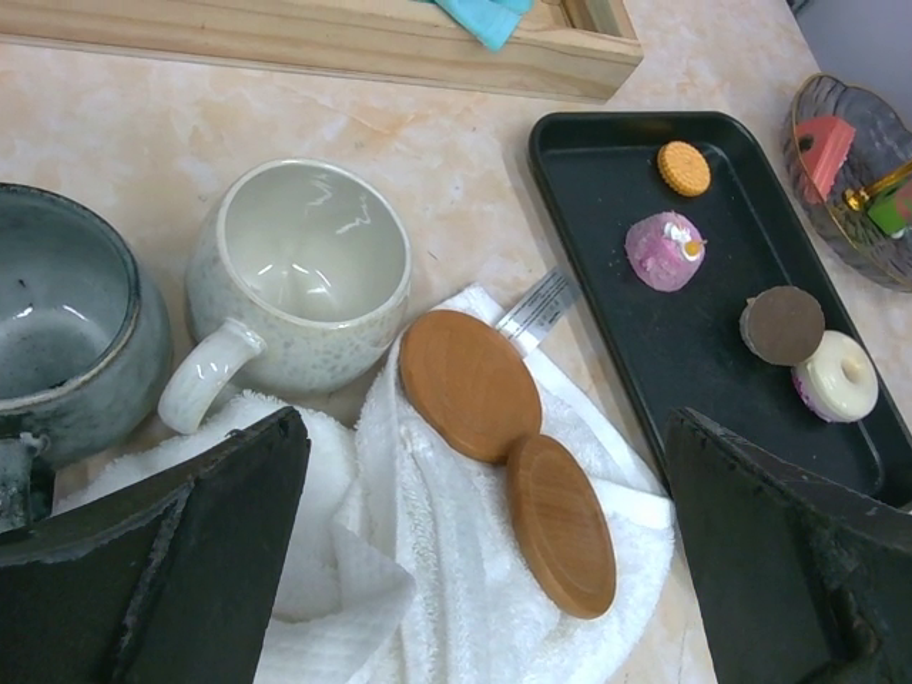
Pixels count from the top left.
Question: Zoomed in at the bottom of this image and scrolling up, which of the white doughnut or the brown disc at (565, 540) comes into view first?
Answer: the brown disc

Question: If this photo were mirrored horizontally, would the white mug at (299, 262) appear to the right or left of the brown disc?
Answer: right

Question: To back away from the grey mug at (23, 348), should the gripper move toward the left or right side of the image?
Answer: right

Question: Which way in the image should the white mug at (299, 262) be dragged so it ends up nearer the white doughnut, left or right?
Answer: right

Question: Would rotating the camera to the right push the white doughnut further from the centre of view?
Answer: no

Question: Suppose something hits the grey mug at (23, 348) on the side opposite the brown disc. Does the grey mug at (23, 348) move right or left in the image?
Answer: right

